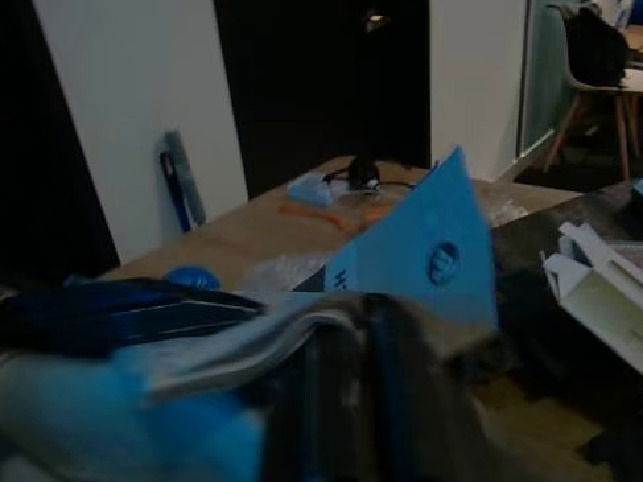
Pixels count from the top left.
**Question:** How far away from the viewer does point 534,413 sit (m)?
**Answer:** Estimated at 0.367 m.

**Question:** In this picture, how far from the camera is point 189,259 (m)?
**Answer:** Its depth is about 0.677 m.

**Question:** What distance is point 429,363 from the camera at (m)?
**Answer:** About 0.081 m from the camera.

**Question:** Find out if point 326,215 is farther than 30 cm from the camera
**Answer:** yes

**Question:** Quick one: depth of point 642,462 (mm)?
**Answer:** It's about 317 mm away.

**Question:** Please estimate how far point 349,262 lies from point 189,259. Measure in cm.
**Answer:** roughly 52.6 cm

